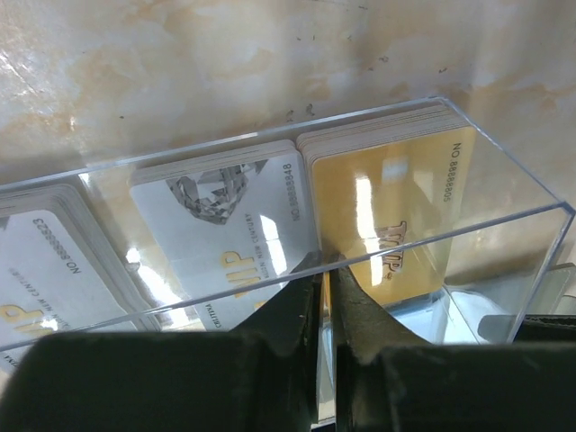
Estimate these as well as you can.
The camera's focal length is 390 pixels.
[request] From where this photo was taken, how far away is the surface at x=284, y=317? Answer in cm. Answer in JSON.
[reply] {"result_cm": 8.8}
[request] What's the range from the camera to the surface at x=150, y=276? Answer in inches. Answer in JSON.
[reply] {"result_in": 6.5}
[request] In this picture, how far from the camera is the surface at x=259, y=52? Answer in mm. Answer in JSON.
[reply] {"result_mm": 113}
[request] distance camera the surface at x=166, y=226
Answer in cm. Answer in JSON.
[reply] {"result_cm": 13.4}
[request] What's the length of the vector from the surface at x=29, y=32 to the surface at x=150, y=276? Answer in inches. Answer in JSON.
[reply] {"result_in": 3.7}
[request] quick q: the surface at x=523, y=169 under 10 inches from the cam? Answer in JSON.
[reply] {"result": true}
